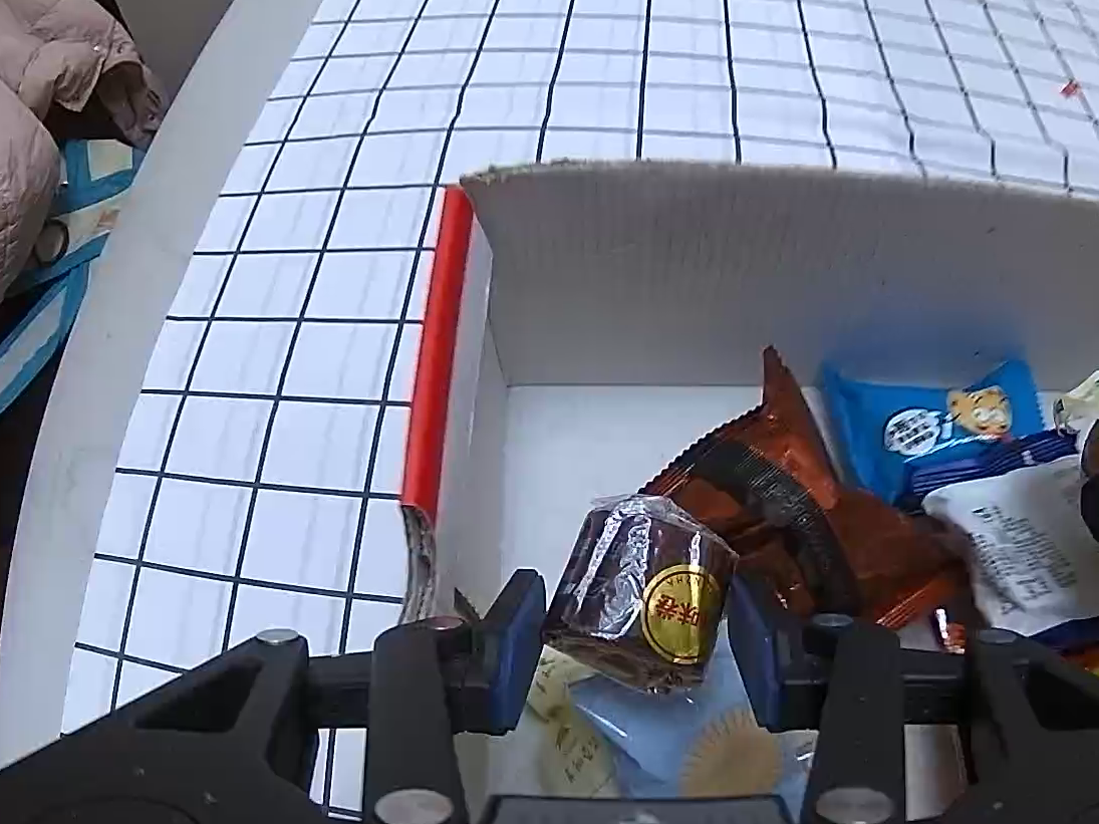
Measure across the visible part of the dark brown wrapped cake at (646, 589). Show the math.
Physical size ~ 3.7 cm
Edge pixels: (610, 678), (679, 510)
Size in the image = sqrt((679 - 610)**2 + (678 - 510)**2) = 182 px
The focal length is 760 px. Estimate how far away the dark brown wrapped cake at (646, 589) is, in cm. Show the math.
Distance from the camera = focal length * physical size / size in the image = 760 * 3.7 / 182 = 15.5 cm
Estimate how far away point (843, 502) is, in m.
0.204
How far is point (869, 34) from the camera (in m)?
0.405
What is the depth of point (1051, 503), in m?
0.207
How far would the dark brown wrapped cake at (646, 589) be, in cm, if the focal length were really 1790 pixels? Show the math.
Distance from the camera = focal length * physical size / size in the image = 1790 * 3.7 / 182 = 36.4 cm
